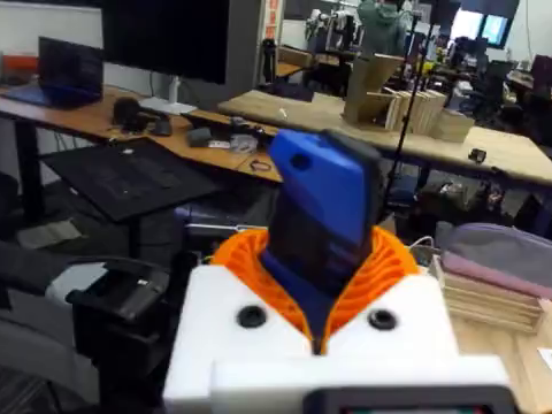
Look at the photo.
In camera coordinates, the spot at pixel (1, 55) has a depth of 198 cm.
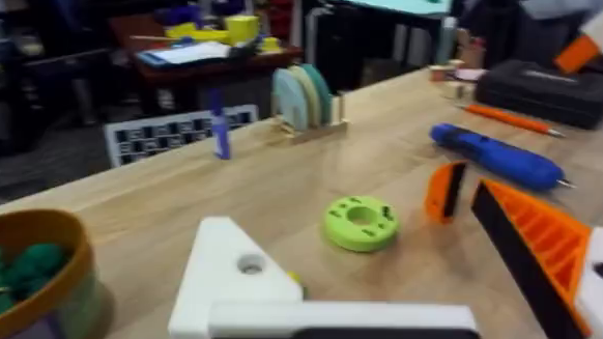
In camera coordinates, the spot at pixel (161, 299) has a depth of 38 cm.
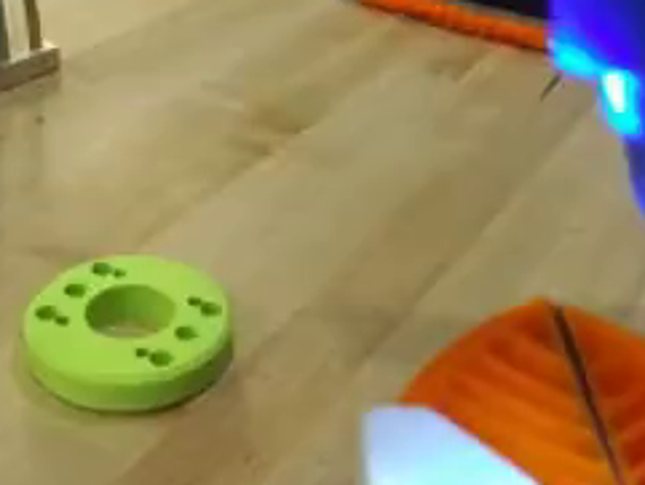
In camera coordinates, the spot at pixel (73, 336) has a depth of 40 cm.
